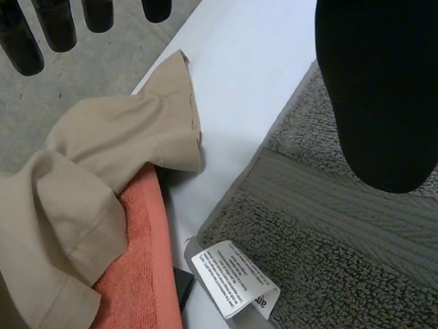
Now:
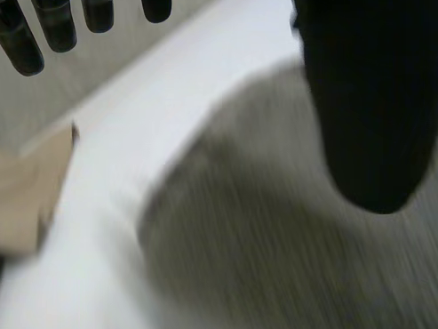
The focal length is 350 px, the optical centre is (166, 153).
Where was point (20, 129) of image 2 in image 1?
[121, 77]
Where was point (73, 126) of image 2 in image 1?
[182, 53]
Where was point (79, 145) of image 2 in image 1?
[193, 67]
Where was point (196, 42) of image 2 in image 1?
out of view
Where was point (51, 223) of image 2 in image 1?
[201, 138]
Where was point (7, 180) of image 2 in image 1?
[136, 116]
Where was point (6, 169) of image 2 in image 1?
[130, 106]
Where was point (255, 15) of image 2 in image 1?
out of view
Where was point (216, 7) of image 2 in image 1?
out of view
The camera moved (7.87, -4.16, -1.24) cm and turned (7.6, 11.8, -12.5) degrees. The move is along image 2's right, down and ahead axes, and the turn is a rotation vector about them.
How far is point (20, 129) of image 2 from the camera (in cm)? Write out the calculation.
Match in image 1: (121, 77)
Lens distortion: small
Without the rotation = (121, 77) rotated by (-7.6, -11.8, 12.5) degrees = (60, 106)
Parallax in x = 60 − 20 = 40 px
Pixels from centre = 60 − 166 = -106 px
Depth = (focal length × move right − pixels from centre × move ahead) / parallax = (350 × 7.87 − (-106) × (-1.24)) / 40 = (2754.5 − 131.44) / 40 = 2623.06 / 40 = 65.6 cm
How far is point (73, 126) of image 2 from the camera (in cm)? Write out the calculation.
Match in image 1: (182, 53)
Lens distortion: small
Without the rotation = (182, 53) rotated by (-7.6, -11.8, 12.5) degrees = (126, 99)
Parallax in x = 126 − 73 = 53 px
Pixels from centre = 126 − 166 = -40 px
Depth = (focal length × move right − pixels from centre × move ahead) / parallax = (350 × 7.87 − (-40) × (-1.24)) / 53 = (2754.5 − 49.6) / 53 = 2704.9 / 53 = 51.0 cm
